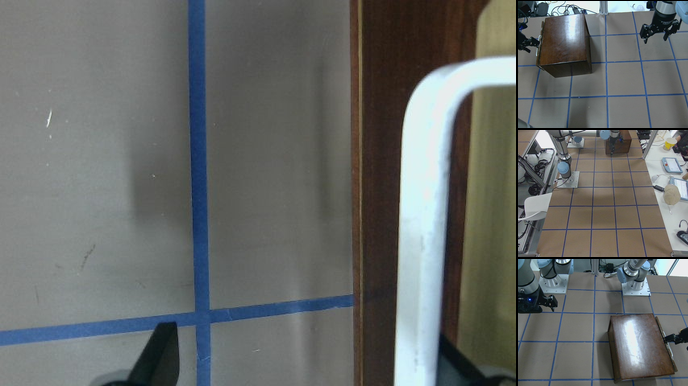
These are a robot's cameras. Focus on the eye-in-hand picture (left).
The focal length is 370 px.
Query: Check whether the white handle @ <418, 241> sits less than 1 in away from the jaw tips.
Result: no
